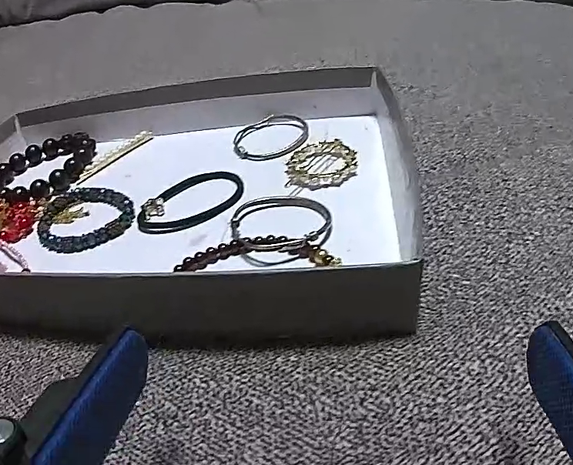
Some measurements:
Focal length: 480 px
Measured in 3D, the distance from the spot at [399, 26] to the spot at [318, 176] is 13 inches.
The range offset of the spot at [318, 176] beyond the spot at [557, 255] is 3 inches.
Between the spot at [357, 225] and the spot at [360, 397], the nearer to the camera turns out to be the spot at [360, 397].
